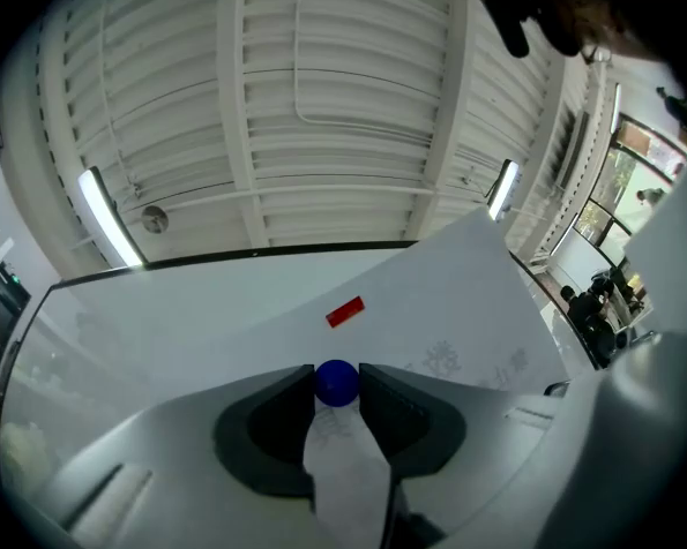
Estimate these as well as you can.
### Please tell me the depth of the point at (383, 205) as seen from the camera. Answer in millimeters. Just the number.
1554

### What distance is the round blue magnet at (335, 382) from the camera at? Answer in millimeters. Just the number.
92

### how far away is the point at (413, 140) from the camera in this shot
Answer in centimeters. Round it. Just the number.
117

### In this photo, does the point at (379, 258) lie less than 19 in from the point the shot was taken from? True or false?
True

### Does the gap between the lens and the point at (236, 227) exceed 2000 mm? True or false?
False

